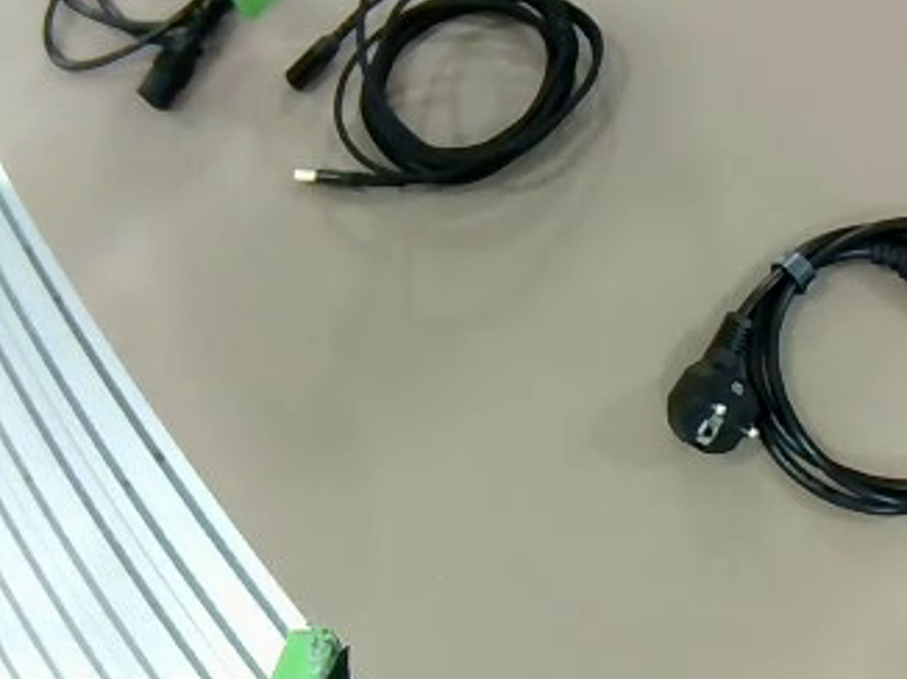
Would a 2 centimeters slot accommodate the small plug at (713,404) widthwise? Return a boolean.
False
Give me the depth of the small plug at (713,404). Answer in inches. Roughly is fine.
17
